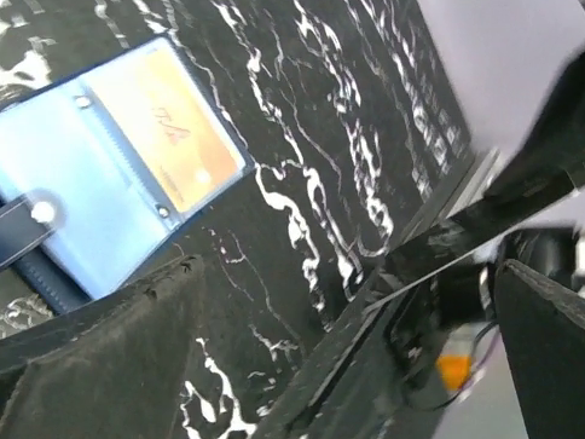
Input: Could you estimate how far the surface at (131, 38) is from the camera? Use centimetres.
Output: About 32.4 cm.
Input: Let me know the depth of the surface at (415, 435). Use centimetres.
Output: About 45.4 cm.
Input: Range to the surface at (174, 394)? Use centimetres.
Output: About 13.3 cm.
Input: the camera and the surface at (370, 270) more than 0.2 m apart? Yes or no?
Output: Yes.
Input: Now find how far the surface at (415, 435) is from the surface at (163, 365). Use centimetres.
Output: About 39.0 cm.
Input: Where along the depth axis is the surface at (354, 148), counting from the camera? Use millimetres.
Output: About 471 mm.
